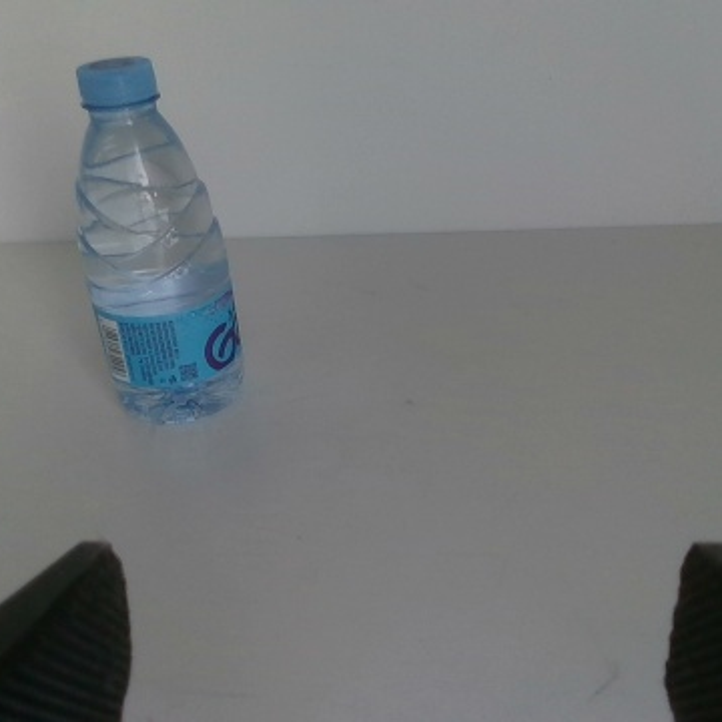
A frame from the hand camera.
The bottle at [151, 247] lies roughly 286 mm from the fingertips.
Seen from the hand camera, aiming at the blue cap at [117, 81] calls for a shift up.
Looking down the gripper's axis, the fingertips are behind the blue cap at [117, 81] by 271 mm.
